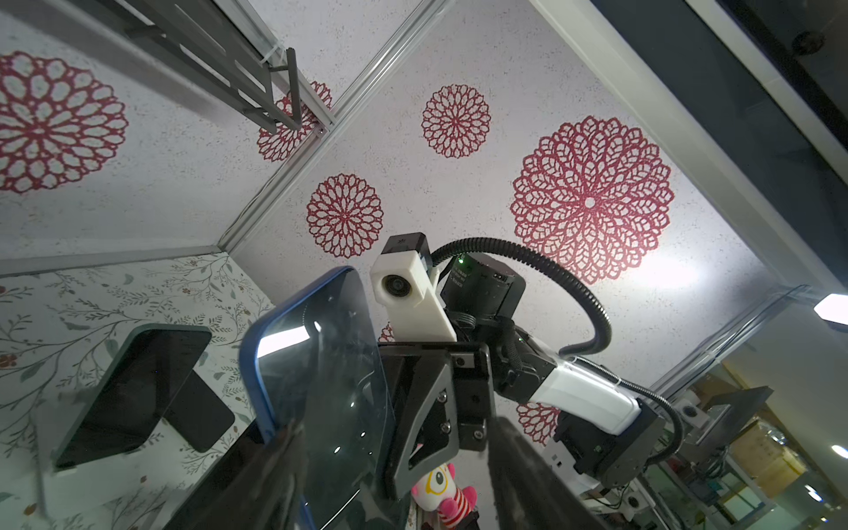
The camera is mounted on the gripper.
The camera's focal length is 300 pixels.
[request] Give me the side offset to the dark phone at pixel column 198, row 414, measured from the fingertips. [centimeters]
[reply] left by 27.4
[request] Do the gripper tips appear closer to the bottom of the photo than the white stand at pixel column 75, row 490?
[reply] no
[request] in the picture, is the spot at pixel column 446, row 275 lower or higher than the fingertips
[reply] higher
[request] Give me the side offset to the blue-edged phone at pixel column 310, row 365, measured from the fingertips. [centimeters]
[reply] left by 3.2
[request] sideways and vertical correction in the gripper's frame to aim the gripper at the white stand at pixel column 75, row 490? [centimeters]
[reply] left by 30.0, then down by 21.5
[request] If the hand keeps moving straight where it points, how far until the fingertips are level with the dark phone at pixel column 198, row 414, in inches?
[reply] 8.8
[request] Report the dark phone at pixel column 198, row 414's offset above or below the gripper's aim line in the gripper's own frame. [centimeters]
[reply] down by 27.5
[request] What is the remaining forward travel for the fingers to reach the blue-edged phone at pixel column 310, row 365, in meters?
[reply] 0.023
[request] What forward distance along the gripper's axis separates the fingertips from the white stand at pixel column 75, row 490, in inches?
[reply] 3.9
